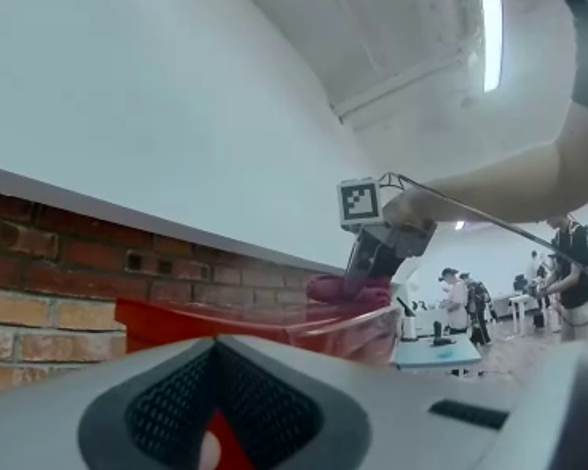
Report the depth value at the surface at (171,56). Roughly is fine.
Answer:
It's roughly 43cm from the lens.
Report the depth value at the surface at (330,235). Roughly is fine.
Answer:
About 104cm from the camera.
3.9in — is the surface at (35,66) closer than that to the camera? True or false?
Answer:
False.
